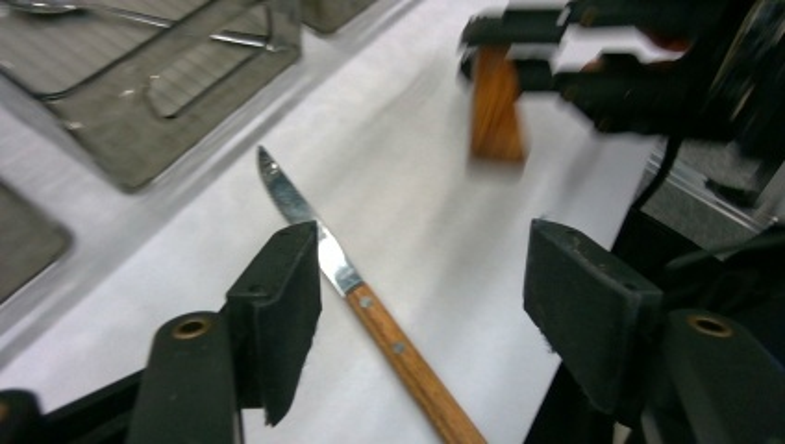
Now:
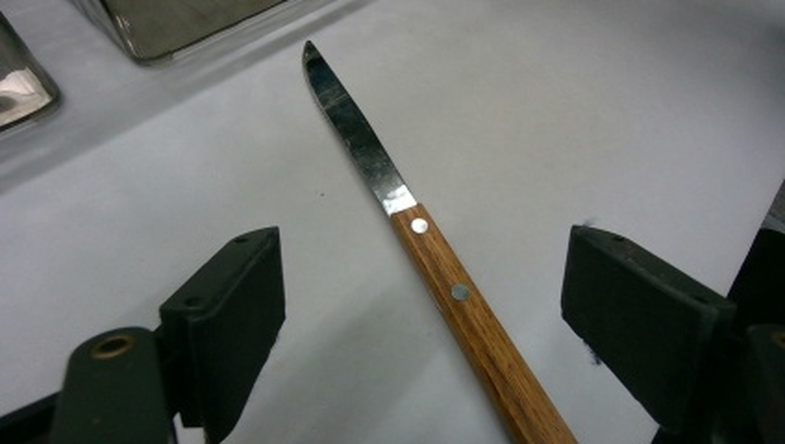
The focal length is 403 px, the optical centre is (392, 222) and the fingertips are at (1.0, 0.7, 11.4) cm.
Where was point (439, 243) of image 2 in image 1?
[381, 313]
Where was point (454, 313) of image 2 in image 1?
[396, 363]
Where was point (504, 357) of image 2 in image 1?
[431, 388]
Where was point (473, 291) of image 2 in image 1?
[407, 345]
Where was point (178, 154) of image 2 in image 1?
[177, 269]
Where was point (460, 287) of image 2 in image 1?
[398, 344]
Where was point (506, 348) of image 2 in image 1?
[432, 382]
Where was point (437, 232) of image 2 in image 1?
[379, 304]
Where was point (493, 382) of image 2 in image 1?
[425, 406]
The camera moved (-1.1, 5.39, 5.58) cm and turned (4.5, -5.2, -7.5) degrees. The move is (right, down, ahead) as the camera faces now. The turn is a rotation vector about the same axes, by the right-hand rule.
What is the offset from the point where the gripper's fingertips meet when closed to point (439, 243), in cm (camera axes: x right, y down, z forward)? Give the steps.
Match in image 1: (381, 313)
Lens distortion: small
Without the rotation = (381, 313) rotated by (-4.5, 5.2, 7.5) degrees = (404, 347)
Disparity in y = 347 − 243 = 104 px
Pixels from centre = 347 − 222 = 125 px
Depth = (focal length × move down − pixels from centre × move ahead) / disparity = (403 × 5.39 − 125 × 5.58) / 104 = (2172.17 − 697.5) / 104 = 1474.67 / 104 = 14.2 cm
Right of the camera = (x − centre x) × depth / focal length = (439 − 392) × 14.2 / 403 = 1.7 cm
Down from the camera = (y − centre y) × depth / focal length = (243 − 222) × 14.2 / 403 = 0.7 cm
Offset = (right, down, depth) − fingertips = (1.7, 0.7, 14.2) − (1.0, 0.7, 11.4) = (0.7, 0.0, 2.8) cm
Between the fingers? no
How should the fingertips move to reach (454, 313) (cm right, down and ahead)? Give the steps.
Match in image 1: (396, 363)
Lens distortion: small
Without the rotation = (396, 363) rotated by (-4.5, 5.2, 7.5) degrees = (412, 402)
Disparity in y = 402 − 313 = 89 px
Pixels from centre = 402 − 222 = 180 px
Depth = (focal length × move down − pixels from centre × move ahead) / disparity = (403 × 5.39 − 180 × 5.58) / 89 = (2172.17 − 1004.4) / 89 = 1167.77 / 89 = 13.1 cm
Right of the camera = (x − centre x) × depth / focal length = (454 − 392) × 13.1 / 403 = 2.0 cm
Down from the camera = (y − centre y) × depth / focal length = (313 − 222) × 13.1 / 403 = 3.0 cm
Offset = (right, down, depth) − fingertips = (2.0, 3.0, 13.1) − (1.0, 0.7, 11.4) = (1.0, 2.3, 1.7) cm
Between the fingers? no
